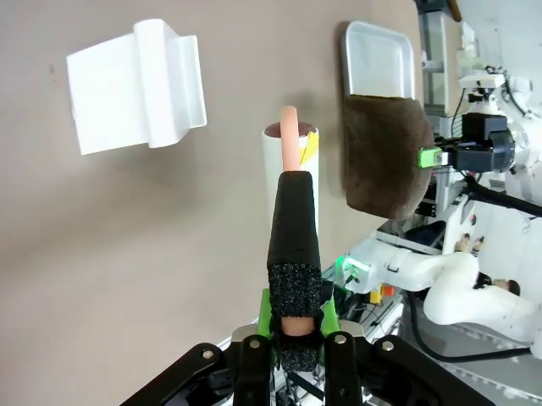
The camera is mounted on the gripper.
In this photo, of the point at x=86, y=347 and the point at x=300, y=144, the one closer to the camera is the point at x=300, y=144.
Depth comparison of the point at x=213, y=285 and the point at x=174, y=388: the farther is the point at x=213, y=285.
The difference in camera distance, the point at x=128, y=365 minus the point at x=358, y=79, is -7.8in.
